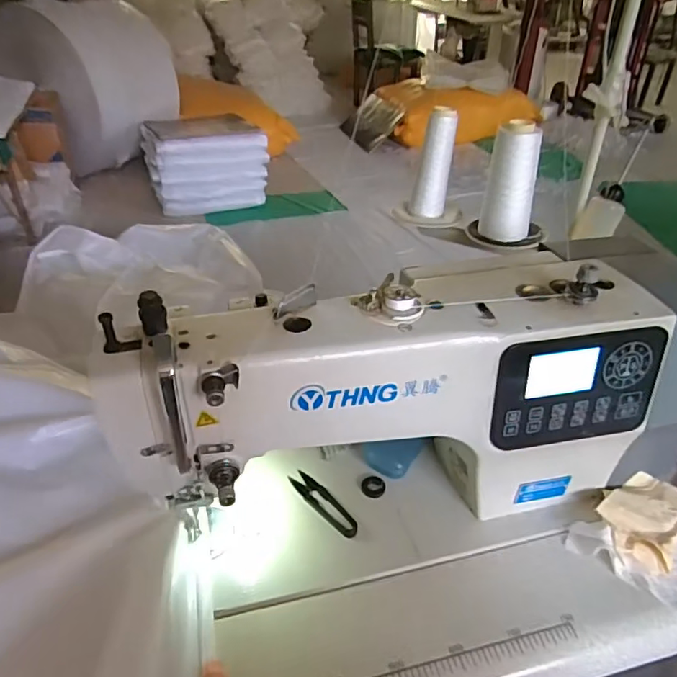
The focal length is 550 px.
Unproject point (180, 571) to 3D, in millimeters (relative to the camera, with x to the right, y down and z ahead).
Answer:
(-142, 209, 495)

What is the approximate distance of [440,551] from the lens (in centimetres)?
53.2

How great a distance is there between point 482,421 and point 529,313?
0.10 m

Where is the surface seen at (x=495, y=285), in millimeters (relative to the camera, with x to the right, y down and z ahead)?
(138, -46, 485)

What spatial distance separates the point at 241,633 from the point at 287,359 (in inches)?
9.54

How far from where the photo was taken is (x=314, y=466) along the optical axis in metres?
0.60

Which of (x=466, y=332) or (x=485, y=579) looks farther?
(x=485, y=579)

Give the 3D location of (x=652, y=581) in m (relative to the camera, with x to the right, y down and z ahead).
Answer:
(0.285, 0.221, 0.502)

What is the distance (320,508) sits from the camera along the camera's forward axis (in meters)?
0.56

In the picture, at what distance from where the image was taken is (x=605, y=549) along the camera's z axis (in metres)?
0.51

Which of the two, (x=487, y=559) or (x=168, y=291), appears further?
(x=168, y=291)

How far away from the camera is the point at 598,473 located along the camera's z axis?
558 mm

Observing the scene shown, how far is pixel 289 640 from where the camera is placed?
0.46 meters

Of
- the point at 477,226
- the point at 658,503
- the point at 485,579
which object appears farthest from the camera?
the point at 477,226

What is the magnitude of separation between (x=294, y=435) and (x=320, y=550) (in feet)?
0.51

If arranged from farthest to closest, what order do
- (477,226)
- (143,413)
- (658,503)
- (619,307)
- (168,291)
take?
(168,291) > (477,226) > (658,503) > (619,307) > (143,413)

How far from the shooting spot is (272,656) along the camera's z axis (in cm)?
44.8

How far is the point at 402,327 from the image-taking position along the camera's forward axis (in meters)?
0.43

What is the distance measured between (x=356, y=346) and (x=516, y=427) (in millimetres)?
162

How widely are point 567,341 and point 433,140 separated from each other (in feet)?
1.75

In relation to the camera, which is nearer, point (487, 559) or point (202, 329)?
point (202, 329)

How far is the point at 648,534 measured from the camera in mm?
530

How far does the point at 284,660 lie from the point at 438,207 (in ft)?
2.30
